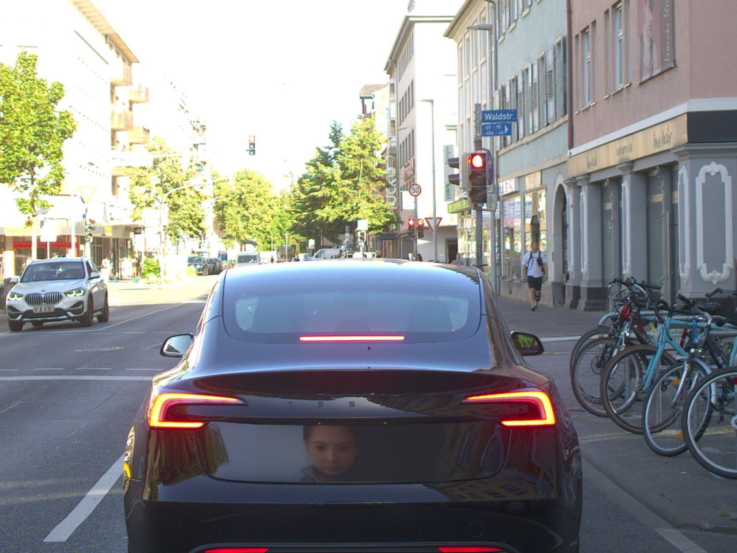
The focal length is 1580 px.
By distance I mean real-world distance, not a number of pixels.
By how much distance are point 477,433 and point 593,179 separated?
33.1 meters

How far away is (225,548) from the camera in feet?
18.8

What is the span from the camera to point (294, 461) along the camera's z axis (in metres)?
5.73

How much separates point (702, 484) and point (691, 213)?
67.5ft

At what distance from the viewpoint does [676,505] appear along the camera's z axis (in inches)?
370

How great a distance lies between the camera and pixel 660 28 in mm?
30567

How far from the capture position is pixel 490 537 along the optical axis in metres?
5.70

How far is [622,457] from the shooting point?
11343 mm

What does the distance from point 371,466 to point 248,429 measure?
1.54ft

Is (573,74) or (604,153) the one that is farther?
(573,74)

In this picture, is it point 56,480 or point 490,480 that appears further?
point 56,480

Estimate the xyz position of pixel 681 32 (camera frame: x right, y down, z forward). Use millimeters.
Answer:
(5706, -4417, 28823)

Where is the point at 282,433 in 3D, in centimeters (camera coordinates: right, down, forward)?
(-31, 56, 567)

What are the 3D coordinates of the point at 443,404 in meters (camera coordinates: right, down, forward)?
(0.28, 0.47, 5.77)

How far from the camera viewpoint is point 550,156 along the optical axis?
45933mm

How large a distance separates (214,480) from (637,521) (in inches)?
152

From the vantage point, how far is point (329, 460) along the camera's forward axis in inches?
227

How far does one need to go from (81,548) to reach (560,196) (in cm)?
3666

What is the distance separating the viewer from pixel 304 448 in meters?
5.76

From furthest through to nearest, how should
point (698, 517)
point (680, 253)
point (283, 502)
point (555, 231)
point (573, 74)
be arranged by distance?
point (555, 231)
point (573, 74)
point (680, 253)
point (698, 517)
point (283, 502)

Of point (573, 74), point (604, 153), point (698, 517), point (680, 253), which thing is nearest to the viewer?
point (698, 517)

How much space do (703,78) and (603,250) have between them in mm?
10283

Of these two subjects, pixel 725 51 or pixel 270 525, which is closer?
pixel 270 525
